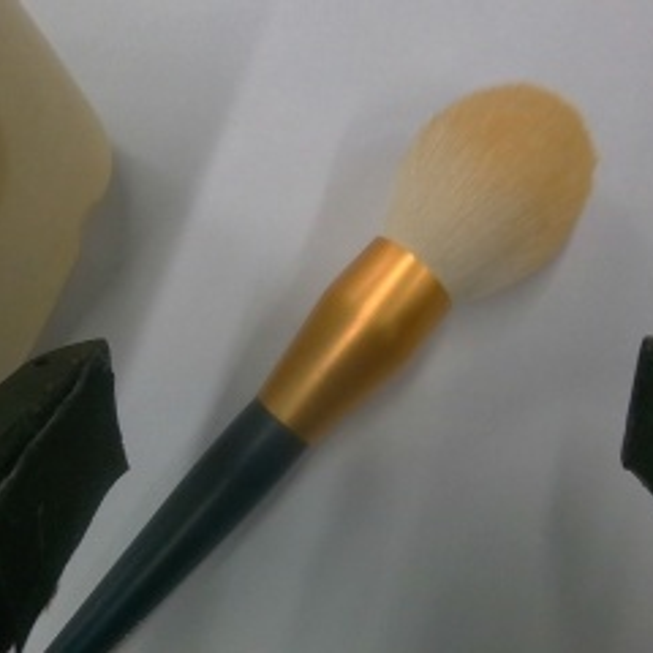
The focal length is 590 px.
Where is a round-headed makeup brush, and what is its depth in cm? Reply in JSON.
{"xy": [491, 186], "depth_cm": 12.0}
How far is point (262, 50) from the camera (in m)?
0.165
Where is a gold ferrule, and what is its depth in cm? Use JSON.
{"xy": [384, 306], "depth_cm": 12.7}
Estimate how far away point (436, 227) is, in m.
0.123
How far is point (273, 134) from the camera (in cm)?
16.1
